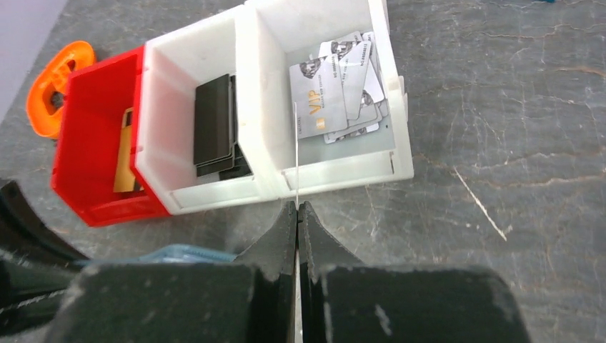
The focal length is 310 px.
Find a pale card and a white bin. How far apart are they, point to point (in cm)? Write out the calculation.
Pale card: at (316, 88), depth ≈ 31.7 cm
White bin: at (259, 37), depth ≈ 27.9 cm
Gap in the image plane ≈ 6.5 cm
Depth gap = 31.7 - 27.9 = 3.8 cm
Distance = √(gap in the image plane² + depth gap²) = √(6.5² + 3.8²) = 7.5 cm
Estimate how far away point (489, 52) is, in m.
0.278
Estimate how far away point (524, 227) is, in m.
0.237
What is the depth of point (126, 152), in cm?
39.4
